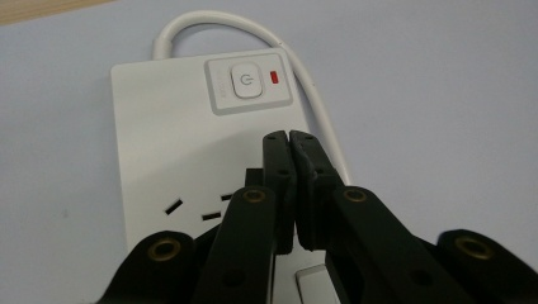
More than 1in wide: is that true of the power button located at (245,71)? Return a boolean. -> false
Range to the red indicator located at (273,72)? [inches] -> 5.3in
